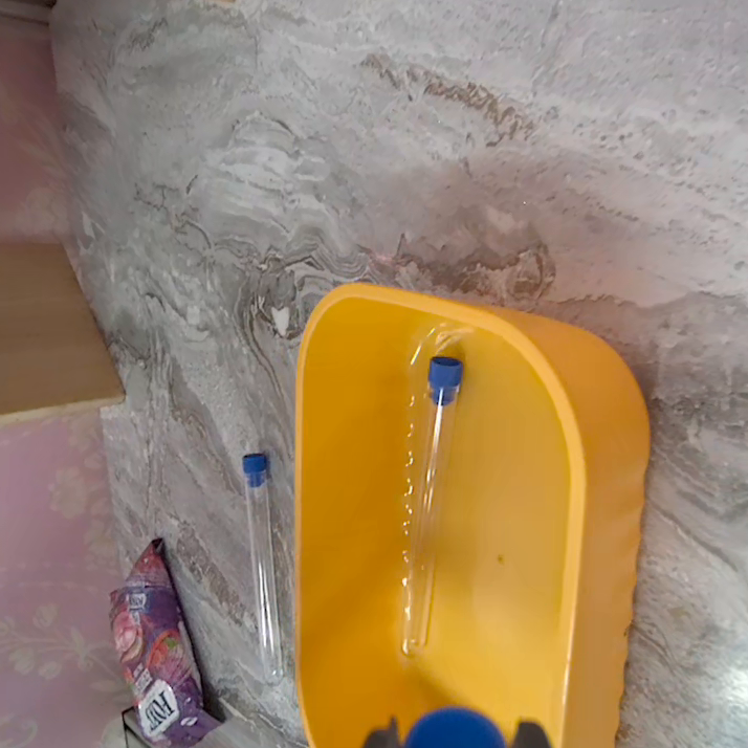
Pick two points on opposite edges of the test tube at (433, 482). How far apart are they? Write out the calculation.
Real size ≈ 16.3 cm
Opposite edges: (415, 655), (447, 357)
Apparent size = sqrt((447 - 415)^2 + (655 - 357)^2) = 300 px
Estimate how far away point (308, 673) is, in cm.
36.5
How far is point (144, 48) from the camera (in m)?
0.56
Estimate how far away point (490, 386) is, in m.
0.33
